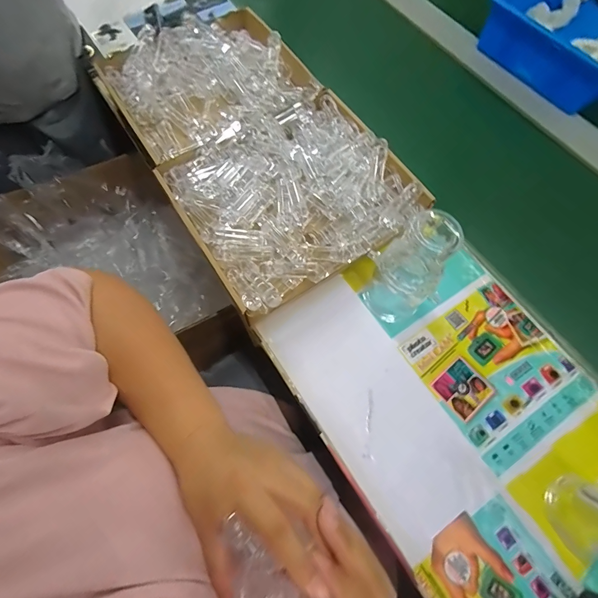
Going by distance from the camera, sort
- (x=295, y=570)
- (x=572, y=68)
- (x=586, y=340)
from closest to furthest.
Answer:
(x=295, y=570), (x=572, y=68), (x=586, y=340)

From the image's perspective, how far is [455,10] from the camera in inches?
40.97

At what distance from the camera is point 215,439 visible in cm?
27.7

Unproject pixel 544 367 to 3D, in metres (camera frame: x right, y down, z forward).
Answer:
(0.328, 0.092, 0.455)

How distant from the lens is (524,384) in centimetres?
44.8

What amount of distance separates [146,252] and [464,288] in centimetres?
60.8

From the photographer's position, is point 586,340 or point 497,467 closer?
point 497,467

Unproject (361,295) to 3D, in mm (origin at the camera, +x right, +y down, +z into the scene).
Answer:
(91, -5, 495)

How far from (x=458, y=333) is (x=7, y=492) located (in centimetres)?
47.6

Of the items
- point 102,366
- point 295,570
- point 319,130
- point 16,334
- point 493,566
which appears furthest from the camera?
point 319,130

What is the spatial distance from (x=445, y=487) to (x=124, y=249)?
2.257 feet

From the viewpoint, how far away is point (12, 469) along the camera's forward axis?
189 millimetres

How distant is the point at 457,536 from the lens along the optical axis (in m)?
0.384

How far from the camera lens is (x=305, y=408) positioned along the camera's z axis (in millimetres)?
436

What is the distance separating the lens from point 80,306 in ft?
0.939

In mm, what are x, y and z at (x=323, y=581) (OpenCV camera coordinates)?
(15, 169, 204)

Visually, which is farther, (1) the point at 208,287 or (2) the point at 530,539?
(1) the point at 208,287

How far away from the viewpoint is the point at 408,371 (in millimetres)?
444

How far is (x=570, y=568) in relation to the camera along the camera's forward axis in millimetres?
372

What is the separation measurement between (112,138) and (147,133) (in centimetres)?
30.4

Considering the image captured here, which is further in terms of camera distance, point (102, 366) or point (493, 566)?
point (493, 566)

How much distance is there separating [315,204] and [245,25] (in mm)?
434

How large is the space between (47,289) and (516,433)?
1.727 ft
